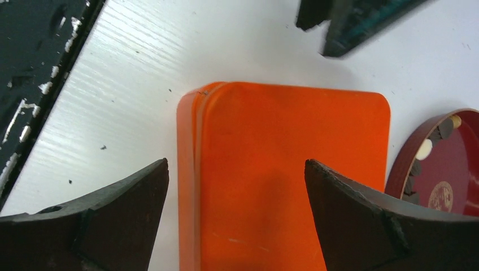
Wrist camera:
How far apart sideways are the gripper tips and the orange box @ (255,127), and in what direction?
Right: 1.3 cm
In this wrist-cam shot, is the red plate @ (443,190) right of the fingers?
Yes
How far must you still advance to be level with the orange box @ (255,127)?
2.5 cm
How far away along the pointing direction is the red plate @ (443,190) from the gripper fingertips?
9.6 cm
